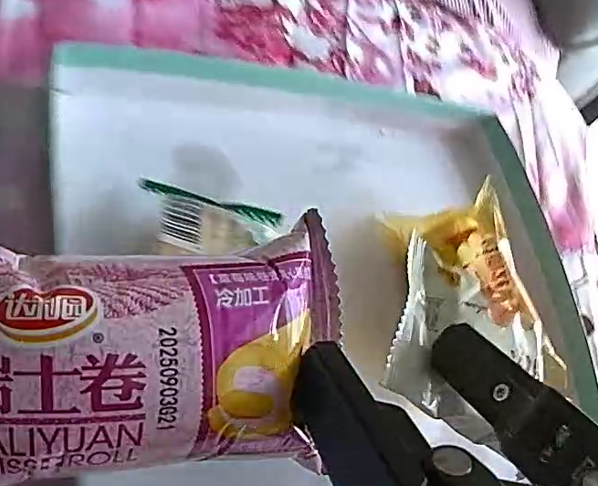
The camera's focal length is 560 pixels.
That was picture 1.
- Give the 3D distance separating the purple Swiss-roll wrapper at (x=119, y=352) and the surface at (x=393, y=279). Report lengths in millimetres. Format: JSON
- {"value_mm": 209}
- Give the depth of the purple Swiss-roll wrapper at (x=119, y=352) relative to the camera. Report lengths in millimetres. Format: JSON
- {"value_mm": 93}
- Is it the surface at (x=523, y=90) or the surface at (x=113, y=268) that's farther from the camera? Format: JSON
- {"value": "surface at (x=523, y=90)"}
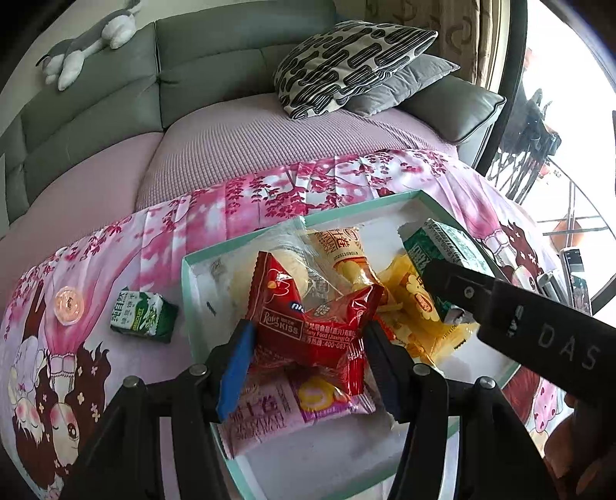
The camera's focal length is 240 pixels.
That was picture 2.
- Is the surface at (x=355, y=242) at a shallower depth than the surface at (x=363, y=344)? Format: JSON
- {"value": false}
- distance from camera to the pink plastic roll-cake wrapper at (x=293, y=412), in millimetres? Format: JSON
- {"value_mm": 123}
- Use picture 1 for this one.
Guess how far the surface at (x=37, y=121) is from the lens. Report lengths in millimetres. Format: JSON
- {"value_mm": 220}
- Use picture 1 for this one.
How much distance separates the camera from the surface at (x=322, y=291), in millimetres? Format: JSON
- {"value_mm": 121}
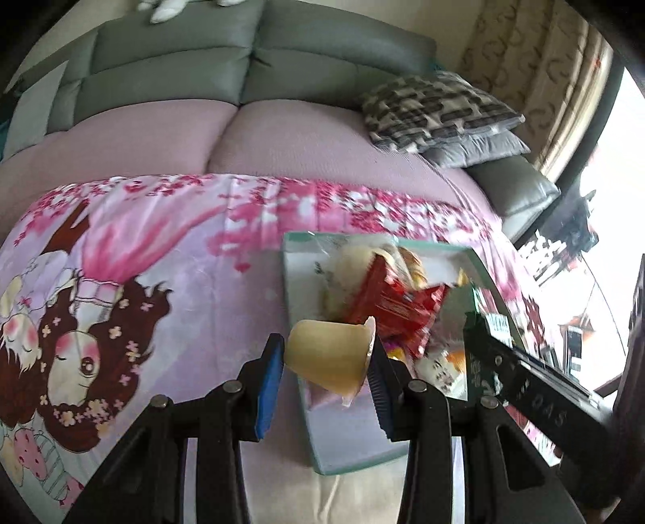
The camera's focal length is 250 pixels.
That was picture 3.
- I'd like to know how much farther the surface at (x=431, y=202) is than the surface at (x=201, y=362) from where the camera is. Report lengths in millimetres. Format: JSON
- {"value_mm": 281}
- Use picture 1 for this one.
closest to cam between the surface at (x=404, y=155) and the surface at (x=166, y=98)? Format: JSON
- {"value": "surface at (x=166, y=98)"}
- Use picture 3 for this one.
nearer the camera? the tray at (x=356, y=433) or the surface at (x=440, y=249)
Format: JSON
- {"value": "tray at (x=356, y=433)"}
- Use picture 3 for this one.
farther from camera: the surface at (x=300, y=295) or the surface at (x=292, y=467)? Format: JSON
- {"value": "surface at (x=300, y=295)"}
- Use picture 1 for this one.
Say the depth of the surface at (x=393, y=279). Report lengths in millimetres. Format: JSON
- {"value_mm": 286}
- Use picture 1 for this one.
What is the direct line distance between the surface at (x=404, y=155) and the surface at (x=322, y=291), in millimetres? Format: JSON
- {"value_mm": 234}
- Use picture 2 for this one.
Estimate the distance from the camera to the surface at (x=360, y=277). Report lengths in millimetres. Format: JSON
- {"value_mm": 174}
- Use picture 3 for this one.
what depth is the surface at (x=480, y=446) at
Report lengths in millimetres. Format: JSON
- {"value_mm": 47}
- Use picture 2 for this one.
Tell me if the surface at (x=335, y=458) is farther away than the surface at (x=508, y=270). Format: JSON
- {"value": false}
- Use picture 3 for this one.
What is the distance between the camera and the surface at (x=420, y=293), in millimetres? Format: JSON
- {"value_mm": 191}
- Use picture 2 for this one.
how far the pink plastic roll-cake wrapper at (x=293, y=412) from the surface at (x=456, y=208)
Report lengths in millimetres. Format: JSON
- {"value_mm": 335}
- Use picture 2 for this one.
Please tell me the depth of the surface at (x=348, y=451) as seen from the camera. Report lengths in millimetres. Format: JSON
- {"value_mm": 132}
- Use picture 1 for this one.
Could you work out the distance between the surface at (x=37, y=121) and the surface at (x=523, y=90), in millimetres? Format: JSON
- {"value_mm": 432}
